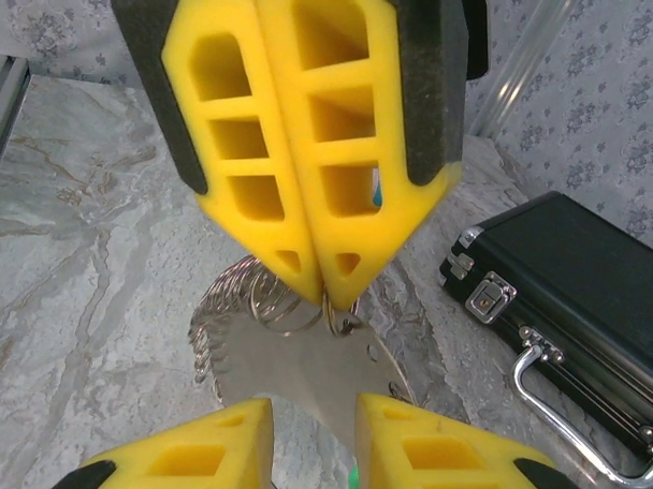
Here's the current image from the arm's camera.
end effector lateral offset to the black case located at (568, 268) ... right 209 millimetres
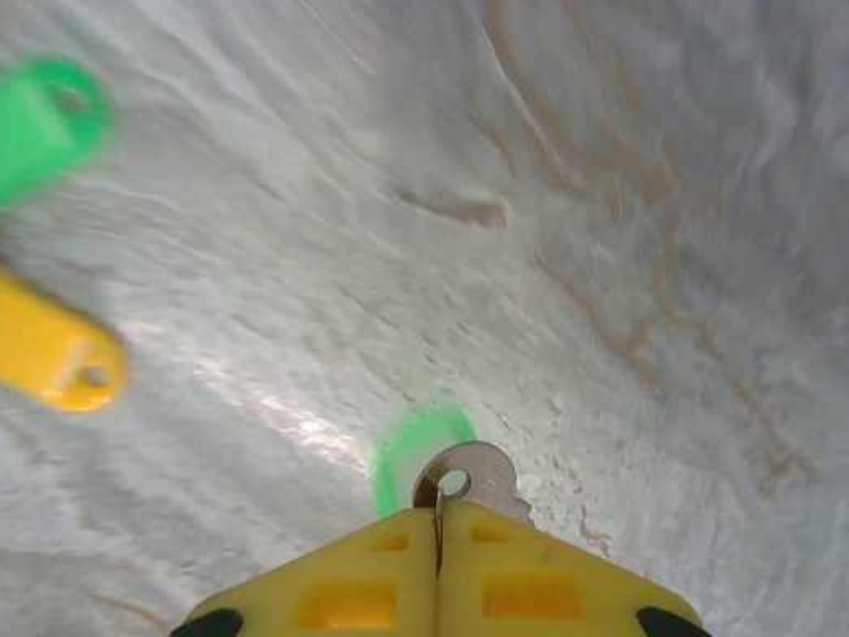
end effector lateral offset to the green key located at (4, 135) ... left 91 millimetres
